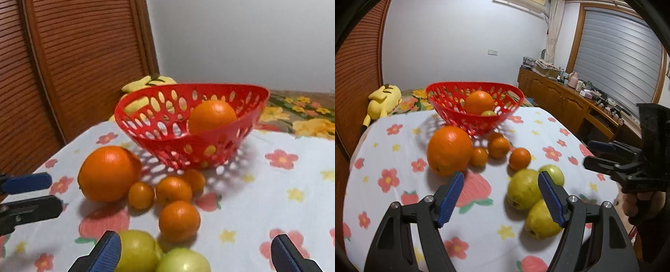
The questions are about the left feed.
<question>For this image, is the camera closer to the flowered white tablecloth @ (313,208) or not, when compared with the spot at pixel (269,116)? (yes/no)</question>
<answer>yes</answer>
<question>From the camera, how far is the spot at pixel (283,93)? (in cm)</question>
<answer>127.9 cm</answer>
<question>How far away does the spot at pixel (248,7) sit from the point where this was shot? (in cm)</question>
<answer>172.1 cm</answer>
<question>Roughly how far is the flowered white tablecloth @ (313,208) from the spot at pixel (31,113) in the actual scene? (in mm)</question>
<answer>972 mm</answer>
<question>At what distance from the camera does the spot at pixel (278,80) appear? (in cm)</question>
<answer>192.2 cm</answer>
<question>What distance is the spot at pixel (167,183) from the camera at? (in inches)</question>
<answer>10.4 in</answer>
